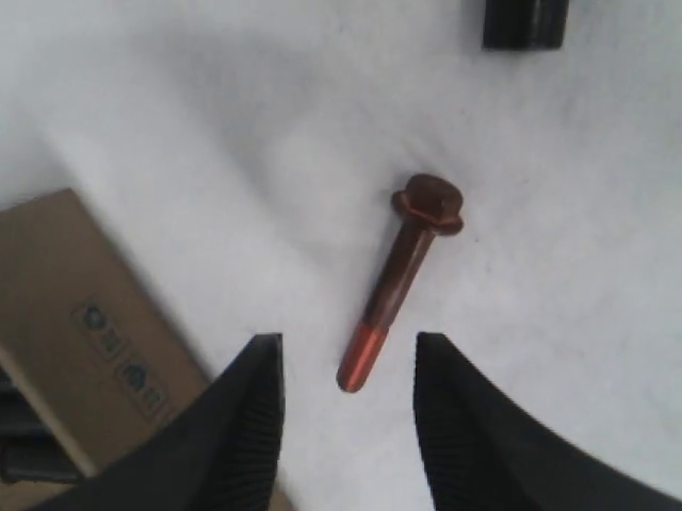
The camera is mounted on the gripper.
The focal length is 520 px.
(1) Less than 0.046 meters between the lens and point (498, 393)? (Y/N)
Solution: N
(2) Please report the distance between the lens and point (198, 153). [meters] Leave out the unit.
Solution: 0.170
